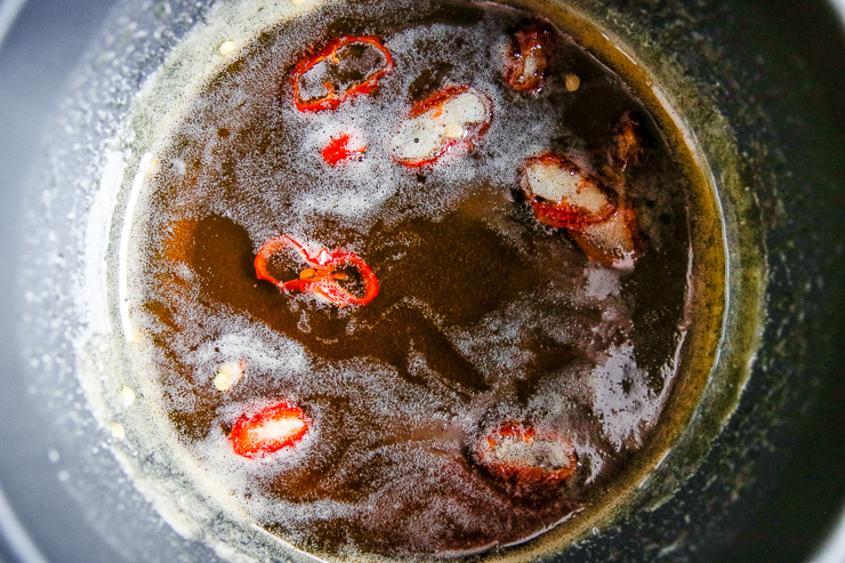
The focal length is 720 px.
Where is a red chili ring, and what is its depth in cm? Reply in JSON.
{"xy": [348, 91], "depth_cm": 16.2}
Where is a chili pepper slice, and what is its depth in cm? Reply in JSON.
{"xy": [319, 272], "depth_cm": 16.2}
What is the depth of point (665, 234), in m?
0.169
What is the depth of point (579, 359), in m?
0.164
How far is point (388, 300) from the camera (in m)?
0.162
